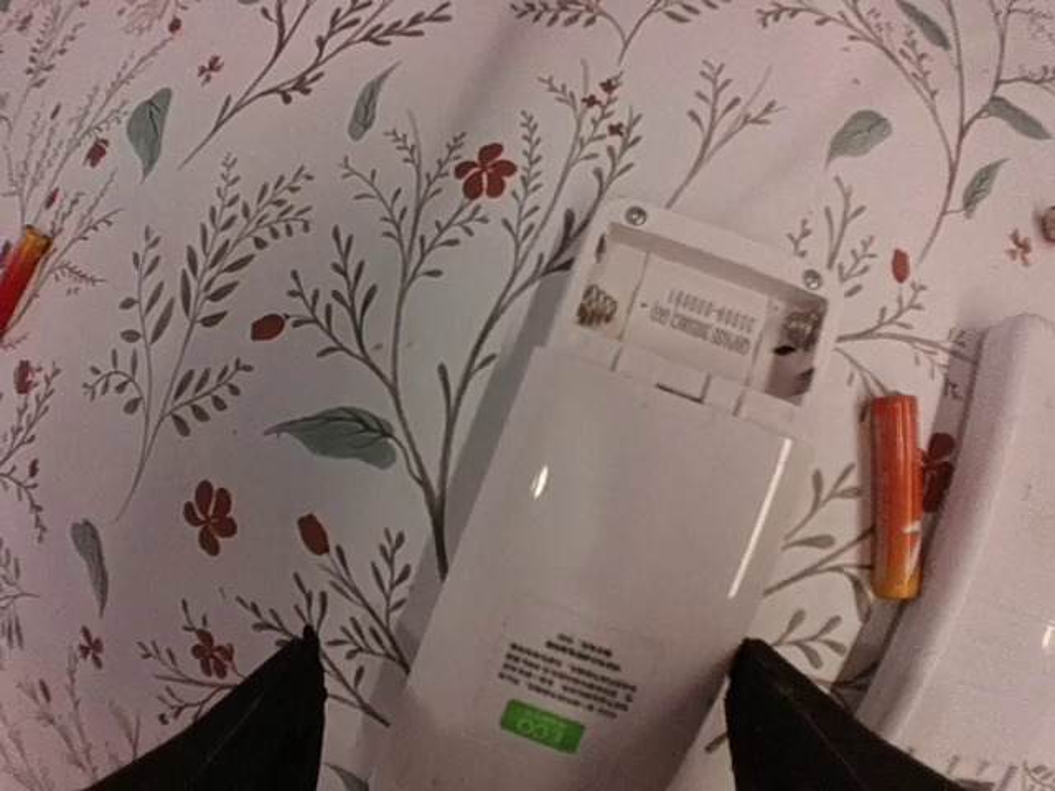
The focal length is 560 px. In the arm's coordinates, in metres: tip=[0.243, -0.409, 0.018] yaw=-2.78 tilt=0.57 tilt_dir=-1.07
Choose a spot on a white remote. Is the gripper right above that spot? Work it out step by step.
White remote: at (612, 544)
Where the gripper would land: (525, 672)
Error right in the image: about 0.015 m
Error up in the image: about 0.024 m
Image right, in the arm's axes = (cos(yaw), sin(yaw)) = (cos(-2.78), sin(-2.78)) = (-0.935, -0.354)
Image up, in the arm's axes = (-sin(yaw), cos(yaw)) = (0.354, -0.935)
Move = error right * image right + error up * image up = 0.015 * (-0.935, -0.354) + 0.024 * (0.354, -0.935) = (-0.006, -0.028) m
Goal = tip + move = (0.243, -0.409) + (-0.006, -0.028) = (0.237, -0.437) m
Distance to move = sqrt((-0.006)^2 + (-0.028)^2) = 0.029 m
Lined up (within 0.02 m)? 0.029 >= 0.02, so no
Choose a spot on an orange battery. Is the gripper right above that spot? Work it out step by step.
Orange battery: at (895, 495)
Where the gripper would land: (525, 672)
Error right in the image: about 0.075 m
Error up in the image: about 0.029 m
Image right, in the arm's axes = (cos(yaw), sin(yaw)) = (cos(-2.78), sin(-2.78)) = (-0.935, -0.354)
Image up, in the arm's axes = (-sin(yaw), cos(yaw)) = (0.354, -0.935)
Move = error right * image right + error up * image up = 0.075 * (-0.935, -0.354) + 0.029 * (0.354, -0.935) = (-0.060, -0.054) m
Goal = tip + move = (0.243, -0.409) + (-0.060, -0.054) = (0.183, -0.463) m
Distance to move = sqrt((-0.060)^2 + (-0.054)^2) = 0.081 m
Lined up (within 0.02 m)? 0.081 >= 0.02, so no
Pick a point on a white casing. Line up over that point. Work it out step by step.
White casing: at (989, 627)
Where the gripper would land: (525, 672)
Error right in the image: about 0.097 m
Error up in the image: about 0.000 m
Image right, in the arm's axes = (cos(yaw), sin(yaw)) = (cos(-2.78), sin(-2.78)) = (-0.935, -0.354)
Image up, in the arm's axes = (-sin(yaw), cos(yaw)) = (0.354, -0.935)
Move = error right * image right + error up * image up = 0.097 * (-0.935, -0.354) + 0.000 * (0.354, -0.935) = (-0.091, -0.034) m
Goal = tip + move = (0.243, -0.409) + (-0.091, -0.034) = (0.152, -0.443) m
Distance to move = sqrt((-0.091)^2 + (-0.034)^2) = 0.097 m
Lined up to begin with (within 0.02 m)? 0.097 >= 0.02, so no
